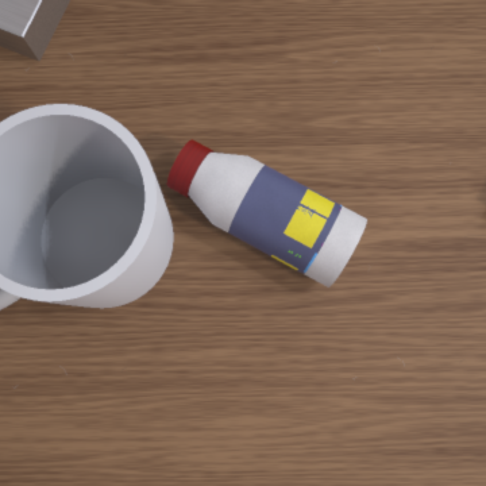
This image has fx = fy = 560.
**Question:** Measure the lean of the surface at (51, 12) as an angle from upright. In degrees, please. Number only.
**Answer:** 0

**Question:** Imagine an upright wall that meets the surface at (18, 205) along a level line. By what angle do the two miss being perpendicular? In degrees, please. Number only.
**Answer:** 89

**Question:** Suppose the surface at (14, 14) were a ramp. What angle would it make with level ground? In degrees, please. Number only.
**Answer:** 0

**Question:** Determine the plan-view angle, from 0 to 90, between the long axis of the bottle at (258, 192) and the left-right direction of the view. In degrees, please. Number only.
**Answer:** 29

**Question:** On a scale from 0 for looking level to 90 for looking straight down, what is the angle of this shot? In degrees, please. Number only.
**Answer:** 80

